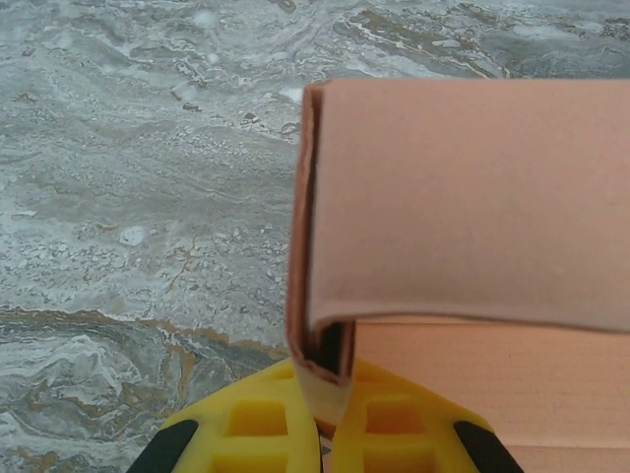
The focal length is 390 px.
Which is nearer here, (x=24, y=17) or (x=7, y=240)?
(x=7, y=240)

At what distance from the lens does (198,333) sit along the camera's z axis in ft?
0.464

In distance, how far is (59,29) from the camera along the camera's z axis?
25.5cm

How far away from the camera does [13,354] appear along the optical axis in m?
0.139

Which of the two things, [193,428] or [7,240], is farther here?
[7,240]

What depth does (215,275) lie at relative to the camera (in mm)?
154

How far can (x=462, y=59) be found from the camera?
0.226 meters

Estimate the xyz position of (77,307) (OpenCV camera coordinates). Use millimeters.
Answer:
(-94, 27, 148)

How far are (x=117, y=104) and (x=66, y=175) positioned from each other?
5.2 cm

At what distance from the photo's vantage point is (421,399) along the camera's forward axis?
0.069 metres

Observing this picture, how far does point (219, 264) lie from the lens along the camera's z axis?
0.157 m

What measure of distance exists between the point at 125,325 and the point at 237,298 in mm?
43

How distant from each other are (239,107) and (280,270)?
10.2 cm

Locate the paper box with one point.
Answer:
(472, 197)

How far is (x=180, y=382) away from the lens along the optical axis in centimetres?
13.2

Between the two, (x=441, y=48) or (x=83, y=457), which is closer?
(x=83, y=457)

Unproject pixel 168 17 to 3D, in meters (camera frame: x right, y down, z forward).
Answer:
(-0.103, -0.149, 0.260)

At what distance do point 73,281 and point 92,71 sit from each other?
14.4cm
